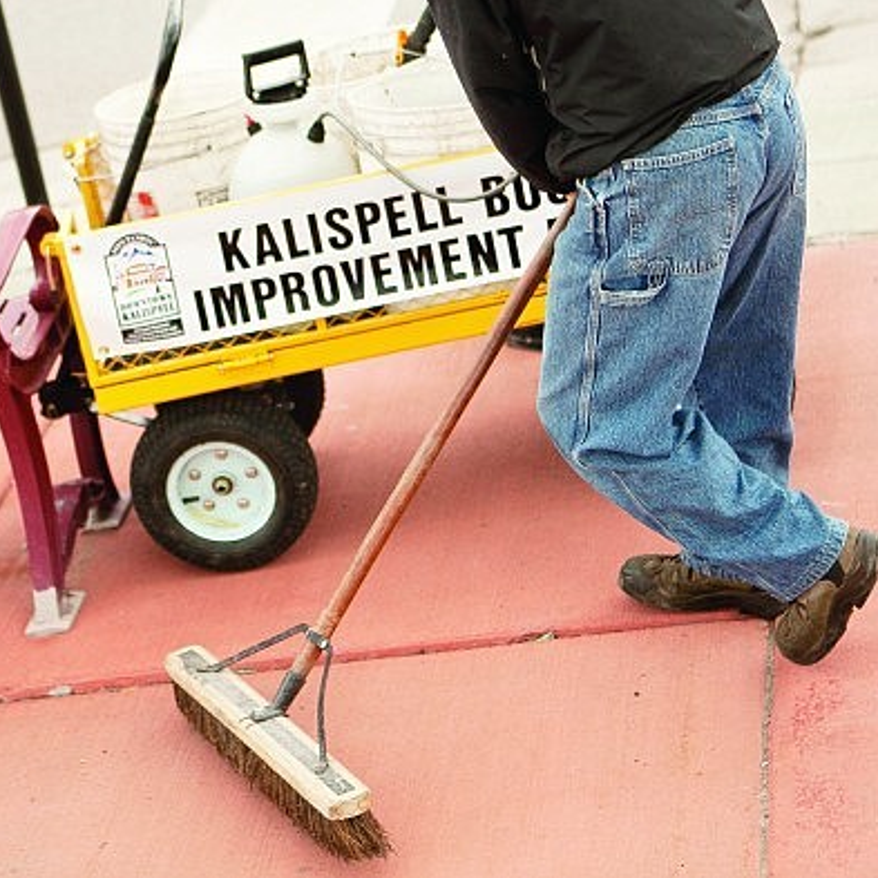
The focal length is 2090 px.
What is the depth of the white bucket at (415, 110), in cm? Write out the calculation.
Edge pixels: (343, 119), (460, 83)
Actual span ≈ 25.6 cm
Apparent span = √((460 - 343)² + (119 - 83)²) = 122 px
Depth = focal length · actual span / apparent span = 2090 · 25.6 / 122 = 438.6 cm
